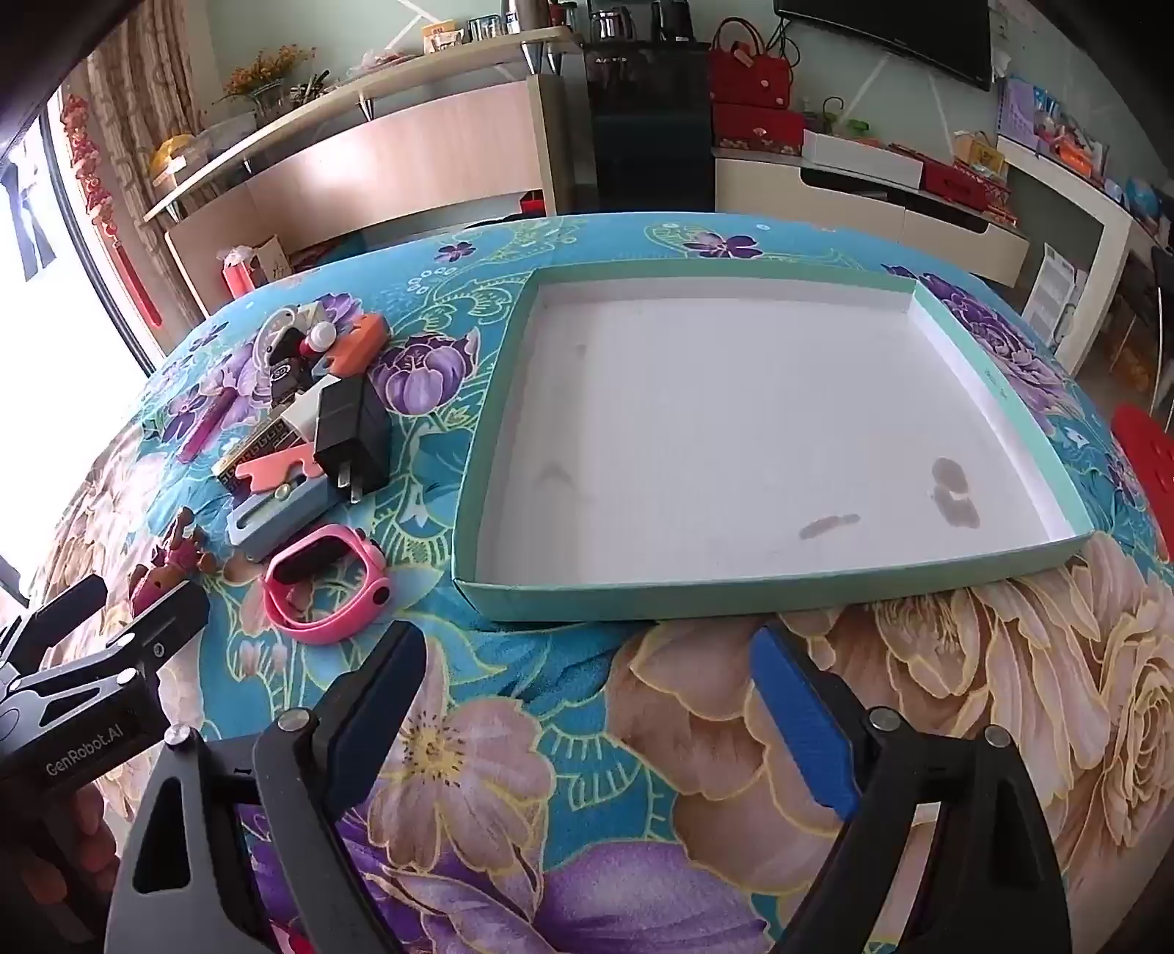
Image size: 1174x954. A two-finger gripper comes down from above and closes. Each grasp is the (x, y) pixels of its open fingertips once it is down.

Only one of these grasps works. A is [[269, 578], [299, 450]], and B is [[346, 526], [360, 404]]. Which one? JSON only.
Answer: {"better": "B", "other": "blocked"}

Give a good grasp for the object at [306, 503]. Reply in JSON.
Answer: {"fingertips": [[330, 519], [397, 394]]}

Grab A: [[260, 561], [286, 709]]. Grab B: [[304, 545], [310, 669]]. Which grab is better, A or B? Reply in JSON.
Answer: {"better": "B", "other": "slips"}

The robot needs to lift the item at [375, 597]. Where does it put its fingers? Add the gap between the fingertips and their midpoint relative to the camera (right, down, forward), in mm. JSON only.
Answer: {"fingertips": [[266, 641], [405, 541]], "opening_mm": 83, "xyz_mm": [-108, 38, 168]}

